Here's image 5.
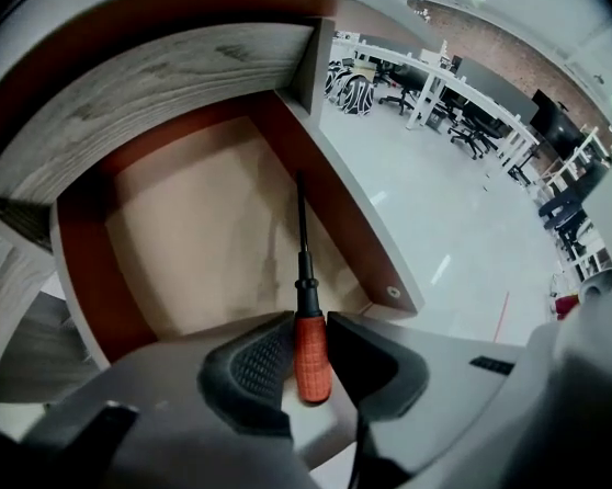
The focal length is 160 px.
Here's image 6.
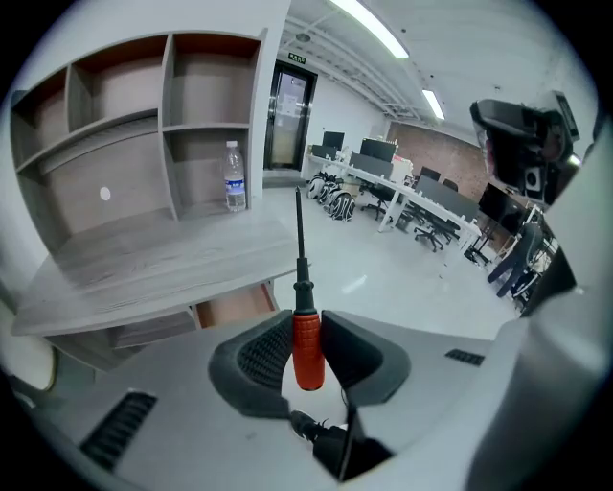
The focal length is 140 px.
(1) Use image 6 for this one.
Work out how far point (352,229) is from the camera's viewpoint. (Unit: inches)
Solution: 80.4
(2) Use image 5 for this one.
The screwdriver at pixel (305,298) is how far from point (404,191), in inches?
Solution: 46.6
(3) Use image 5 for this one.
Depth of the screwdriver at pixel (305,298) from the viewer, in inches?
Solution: 4.6
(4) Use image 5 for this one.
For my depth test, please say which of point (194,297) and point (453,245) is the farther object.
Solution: point (453,245)
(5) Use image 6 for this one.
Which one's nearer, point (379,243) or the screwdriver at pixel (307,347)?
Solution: screwdriver at pixel (307,347)
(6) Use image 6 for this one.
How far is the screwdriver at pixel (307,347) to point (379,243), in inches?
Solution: 80.6
